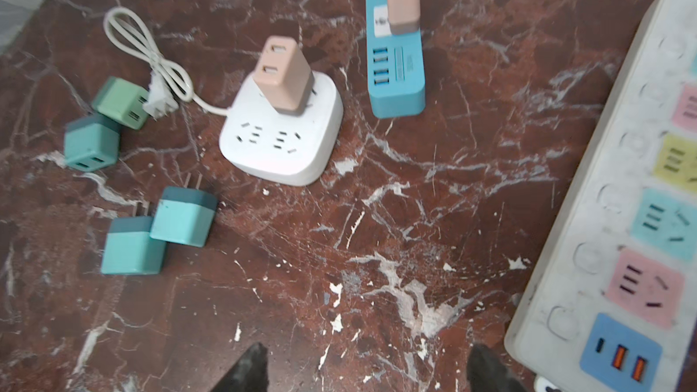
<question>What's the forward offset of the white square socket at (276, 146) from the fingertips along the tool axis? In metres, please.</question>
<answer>~0.184m.</answer>
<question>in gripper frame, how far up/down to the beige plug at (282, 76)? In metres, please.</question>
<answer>Up by 0.056m.</answer>
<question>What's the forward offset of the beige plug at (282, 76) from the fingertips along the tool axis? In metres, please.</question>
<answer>~0.173m.</answer>
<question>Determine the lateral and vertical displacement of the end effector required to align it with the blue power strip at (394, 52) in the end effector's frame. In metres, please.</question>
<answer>Right by 0.031m, then up by 0.068m.</answer>
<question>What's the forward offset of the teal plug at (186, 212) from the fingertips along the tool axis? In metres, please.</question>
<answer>~0.160m.</answer>
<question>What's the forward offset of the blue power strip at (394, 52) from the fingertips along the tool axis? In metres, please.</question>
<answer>~0.226m.</answer>
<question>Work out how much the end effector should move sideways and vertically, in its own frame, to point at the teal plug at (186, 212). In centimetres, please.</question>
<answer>Left by 15.0cm, then down by 4.6cm.</answer>
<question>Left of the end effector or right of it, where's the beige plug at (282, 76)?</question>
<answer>Left.</answer>
